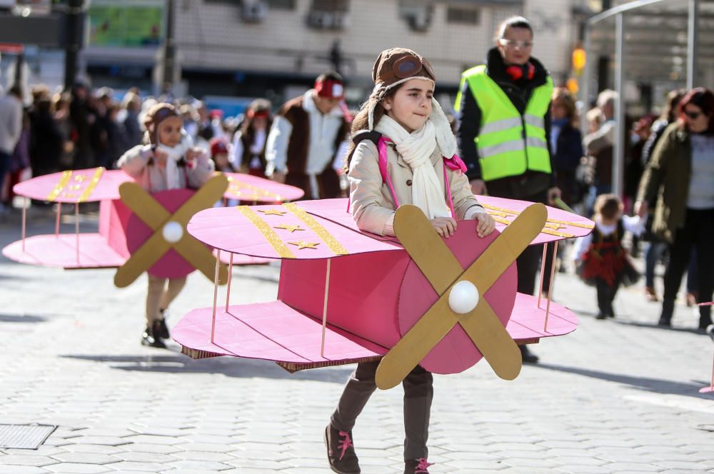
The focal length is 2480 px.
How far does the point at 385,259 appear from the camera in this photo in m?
8.95

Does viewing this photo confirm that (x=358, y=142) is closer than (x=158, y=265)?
Yes

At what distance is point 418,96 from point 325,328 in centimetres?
96

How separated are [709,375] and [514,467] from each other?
541 centimetres

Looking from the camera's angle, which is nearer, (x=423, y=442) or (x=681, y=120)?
(x=423, y=442)

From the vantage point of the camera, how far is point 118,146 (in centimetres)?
4315

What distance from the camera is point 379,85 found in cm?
956

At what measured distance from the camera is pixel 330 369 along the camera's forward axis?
50.4 ft

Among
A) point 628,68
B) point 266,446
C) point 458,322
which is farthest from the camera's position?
point 628,68

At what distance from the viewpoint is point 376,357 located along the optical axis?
8798mm

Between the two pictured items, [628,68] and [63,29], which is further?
[63,29]

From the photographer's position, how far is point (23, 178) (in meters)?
38.6

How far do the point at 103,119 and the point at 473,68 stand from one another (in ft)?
87.8

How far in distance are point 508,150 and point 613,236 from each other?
5954mm

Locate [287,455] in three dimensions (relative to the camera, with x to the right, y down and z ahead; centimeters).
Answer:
(-30, 93, 1058)

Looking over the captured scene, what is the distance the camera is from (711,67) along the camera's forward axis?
2505cm

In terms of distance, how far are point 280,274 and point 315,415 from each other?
91.3 inches

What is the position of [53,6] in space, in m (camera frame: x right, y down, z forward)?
(-5.07, -3.87, 41.60)

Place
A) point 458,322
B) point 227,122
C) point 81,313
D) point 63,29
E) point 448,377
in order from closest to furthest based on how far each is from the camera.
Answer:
point 458,322, point 448,377, point 81,313, point 63,29, point 227,122

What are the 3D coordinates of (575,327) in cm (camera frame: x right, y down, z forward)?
(86, 35, 971)

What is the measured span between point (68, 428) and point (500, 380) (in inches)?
165

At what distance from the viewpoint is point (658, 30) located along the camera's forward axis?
26589 millimetres

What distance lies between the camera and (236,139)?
3394 cm
